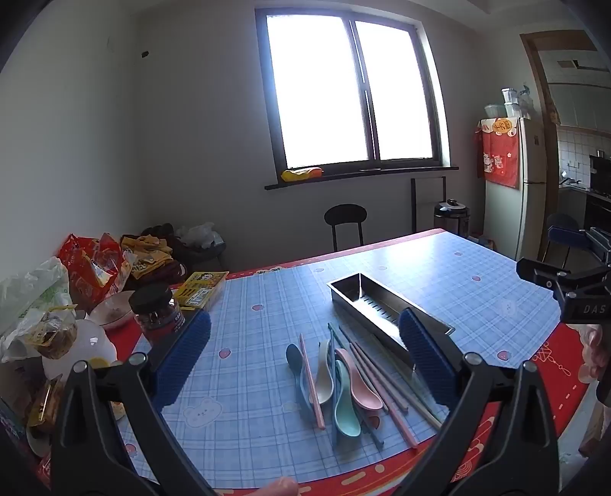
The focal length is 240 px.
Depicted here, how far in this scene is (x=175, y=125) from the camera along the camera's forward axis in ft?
3.713

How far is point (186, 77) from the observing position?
104.7cm

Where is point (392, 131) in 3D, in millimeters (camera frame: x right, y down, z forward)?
(667, -876, 1572)

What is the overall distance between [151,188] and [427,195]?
1942 mm

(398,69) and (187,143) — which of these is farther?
(398,69)

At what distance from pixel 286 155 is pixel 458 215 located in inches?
47.19

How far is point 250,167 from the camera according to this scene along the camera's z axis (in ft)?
4.340

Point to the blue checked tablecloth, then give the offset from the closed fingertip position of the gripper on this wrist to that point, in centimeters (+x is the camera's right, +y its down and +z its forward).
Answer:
(267, 305), offset (-8.9, 11.0, 41.3)

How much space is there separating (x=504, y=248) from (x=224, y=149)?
88.32 inches

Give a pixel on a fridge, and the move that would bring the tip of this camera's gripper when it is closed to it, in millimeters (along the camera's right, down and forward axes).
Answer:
(505, 216), offset (1636, -269, 1273)

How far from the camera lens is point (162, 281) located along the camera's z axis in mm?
794

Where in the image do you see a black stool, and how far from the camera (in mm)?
[345,214], 1332 mm

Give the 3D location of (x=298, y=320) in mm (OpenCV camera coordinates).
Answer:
(-15, 158, 476)

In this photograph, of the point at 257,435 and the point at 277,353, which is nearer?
the point at 257,435

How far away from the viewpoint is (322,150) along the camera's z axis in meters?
1.507

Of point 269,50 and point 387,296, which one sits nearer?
point 387,296

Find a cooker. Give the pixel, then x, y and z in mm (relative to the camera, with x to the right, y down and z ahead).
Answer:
[451,217], at (949, -179, 1318)

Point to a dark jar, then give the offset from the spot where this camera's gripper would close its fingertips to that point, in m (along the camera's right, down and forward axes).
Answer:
(159, 317), offset (-0.266, 0.096, 0.223)

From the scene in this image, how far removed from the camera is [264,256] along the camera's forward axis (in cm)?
147.3

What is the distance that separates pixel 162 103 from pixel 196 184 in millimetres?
600

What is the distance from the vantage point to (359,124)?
1.504 metres

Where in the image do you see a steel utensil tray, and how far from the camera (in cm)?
(386, 309), 46.5 cm

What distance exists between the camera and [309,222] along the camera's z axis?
147.7cm
